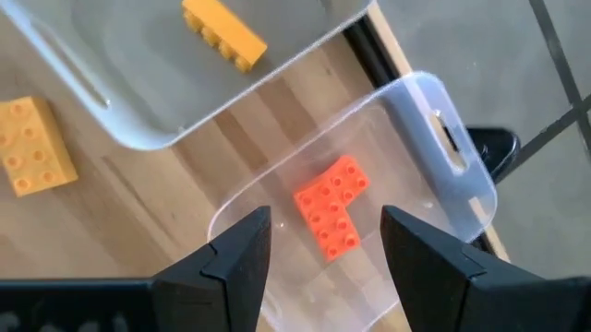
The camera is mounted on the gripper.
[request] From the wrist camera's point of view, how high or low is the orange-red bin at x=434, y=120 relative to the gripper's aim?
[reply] Go 0.7 cm up.
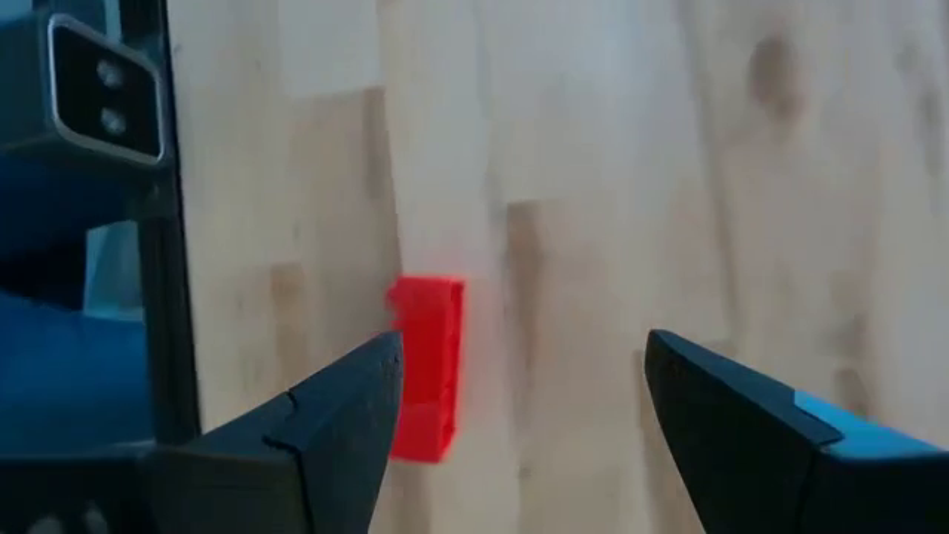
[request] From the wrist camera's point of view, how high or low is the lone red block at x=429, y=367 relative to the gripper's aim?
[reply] Go 3.3 cm down.
